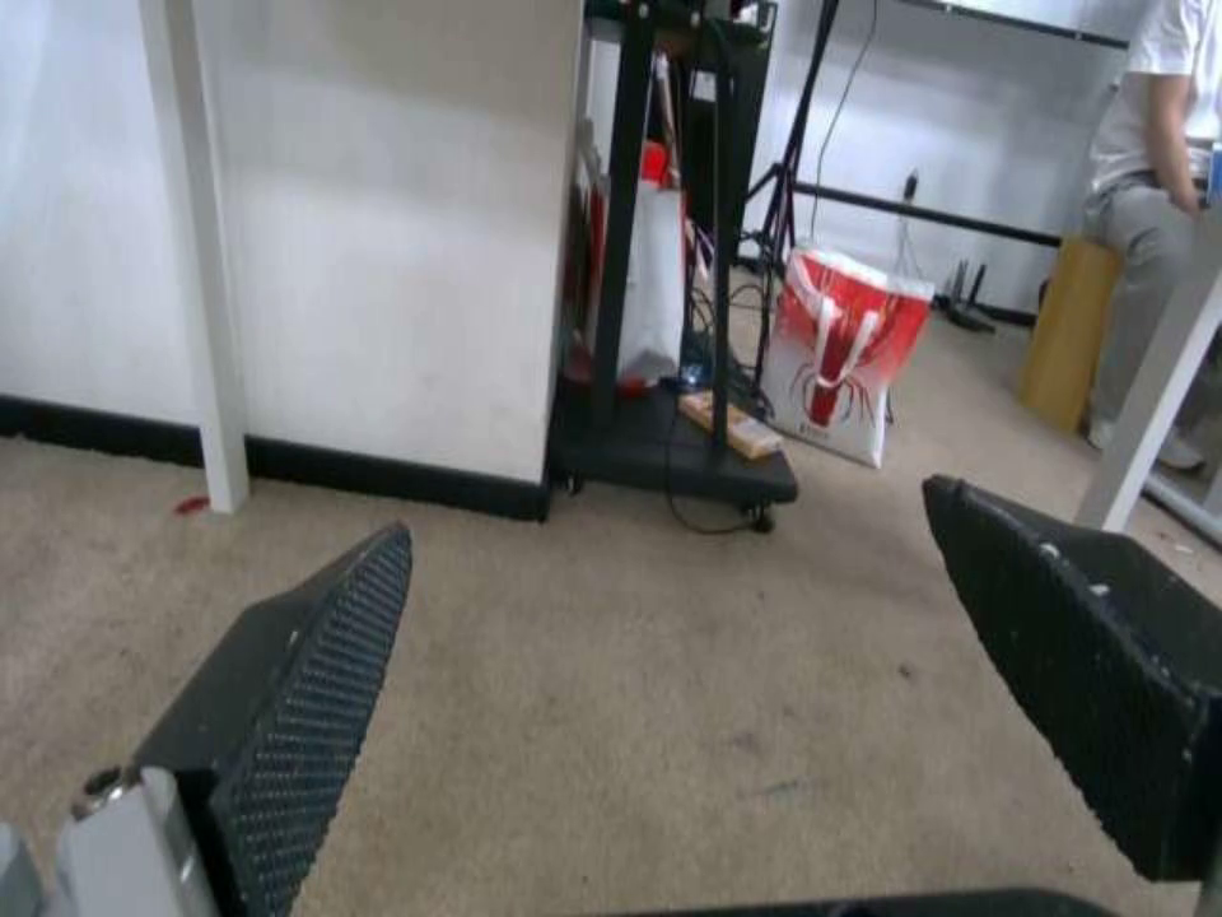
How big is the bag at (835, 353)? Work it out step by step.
Real size ≈ 25.7 cm
Edges: (771, 333), (896, 373)
Apparent size = √((896 - 771)² + (373 - 333)²) = 131 px
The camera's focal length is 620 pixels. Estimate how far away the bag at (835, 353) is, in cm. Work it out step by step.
Depth = focal length · real size / apparent size = 620 · 25.7 / 131 = 121.6 cm
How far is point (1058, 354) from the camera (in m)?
1.801
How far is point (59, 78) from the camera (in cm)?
73.3
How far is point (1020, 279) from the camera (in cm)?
285.5
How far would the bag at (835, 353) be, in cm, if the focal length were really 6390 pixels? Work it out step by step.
Depth = focal length · real size / apparent size = 6390 · 25.7 / 131 = 1253.6 cm
